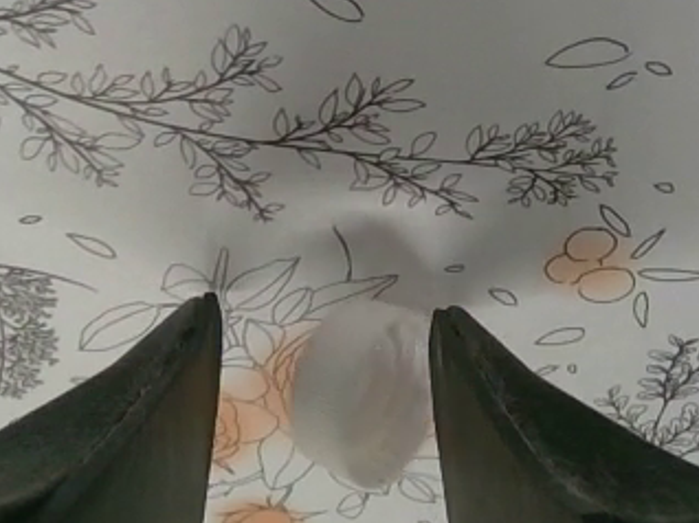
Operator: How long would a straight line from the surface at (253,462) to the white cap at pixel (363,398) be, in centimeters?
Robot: 3.4 cm
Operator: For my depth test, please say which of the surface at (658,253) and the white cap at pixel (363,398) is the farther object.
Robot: the white cap at pixel (363,398)
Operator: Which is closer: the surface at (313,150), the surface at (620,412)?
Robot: the surface at (313,150)
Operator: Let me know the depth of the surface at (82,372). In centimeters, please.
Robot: 17.3 cm
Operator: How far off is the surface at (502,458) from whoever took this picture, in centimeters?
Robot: 8.7 cm
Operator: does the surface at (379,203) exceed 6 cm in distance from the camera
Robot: yes
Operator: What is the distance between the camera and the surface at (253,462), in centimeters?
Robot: 19.1 cm
